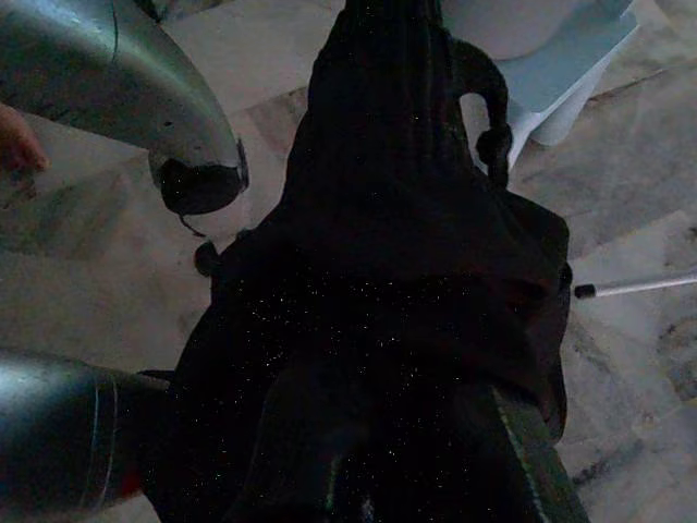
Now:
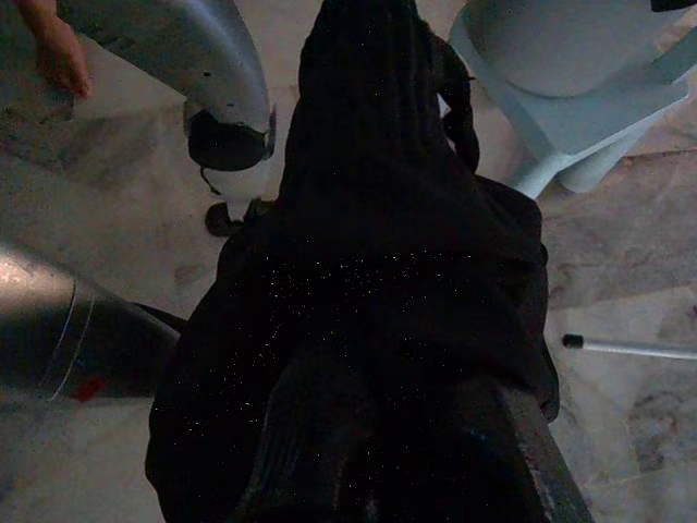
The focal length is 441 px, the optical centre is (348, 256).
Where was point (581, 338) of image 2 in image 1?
[592, 286]
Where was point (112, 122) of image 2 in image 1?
[77, 189]
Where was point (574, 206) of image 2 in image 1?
[552, 159]
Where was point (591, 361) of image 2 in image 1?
[607, 306]
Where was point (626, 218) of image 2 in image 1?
[605, 158]
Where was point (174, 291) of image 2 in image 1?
[181, 341]
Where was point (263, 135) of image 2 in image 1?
[235, 169]
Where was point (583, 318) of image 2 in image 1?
[589, 266]
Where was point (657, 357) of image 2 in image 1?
[669, 286]
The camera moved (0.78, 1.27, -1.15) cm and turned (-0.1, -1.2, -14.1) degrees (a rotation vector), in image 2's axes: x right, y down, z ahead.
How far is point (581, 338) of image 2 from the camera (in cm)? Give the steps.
Same point in image 1: (592, 286)
Lens distortion: small
Without the rotation = (592, 286) rotated by (0.1, 1.2, 14.1) degrees = (589, 346)
Parallax in x = 589 − 581 = 8 px, too small to triangulate
Depth ≈ 79.1 cm
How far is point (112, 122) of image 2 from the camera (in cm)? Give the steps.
Same point in image 1: (77, 189)
Lens distortion: small
Without the rotation = (77, 189) rotated by (0.1, 1.2, 14.1) degrees = (114, 127)
Parallax in y = 127 − 122 = 5 px, too small to triangulate
Depth ≈ 89.3 cm
